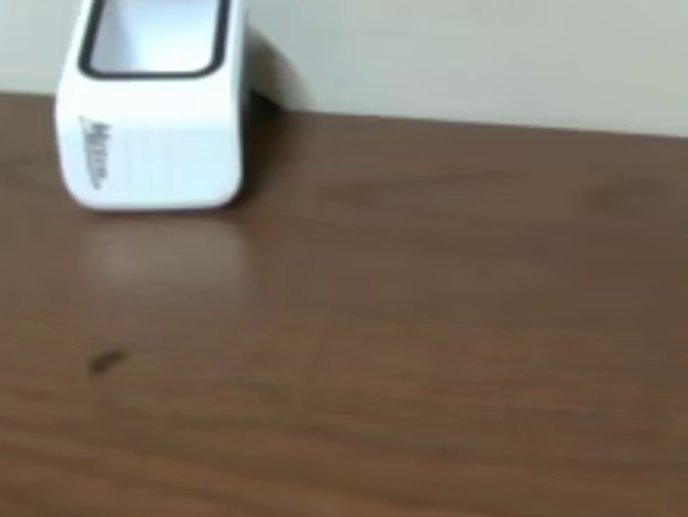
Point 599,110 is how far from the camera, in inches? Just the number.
23

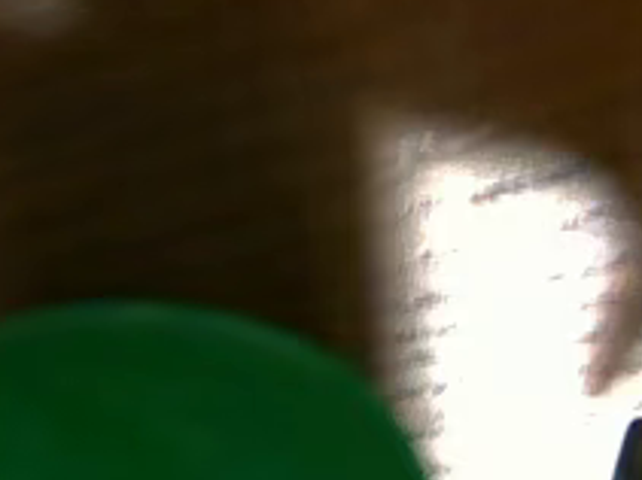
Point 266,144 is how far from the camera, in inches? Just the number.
4

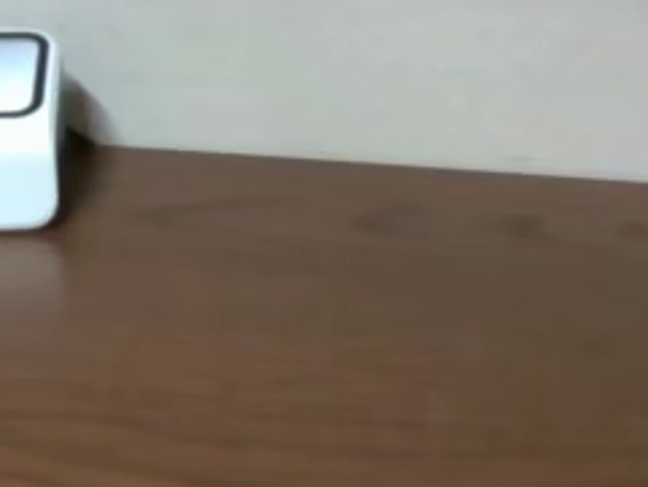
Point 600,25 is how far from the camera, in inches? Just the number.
22

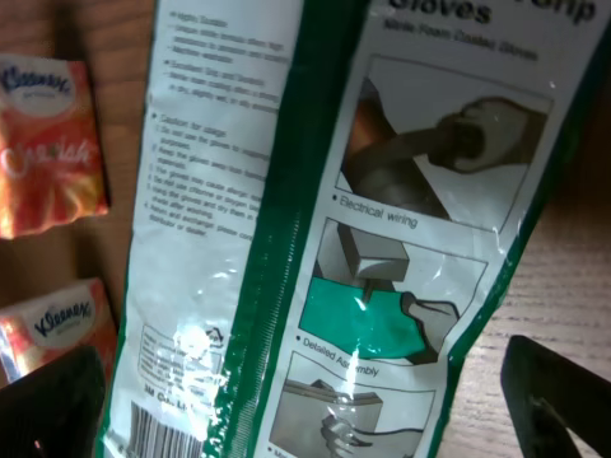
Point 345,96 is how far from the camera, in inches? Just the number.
5

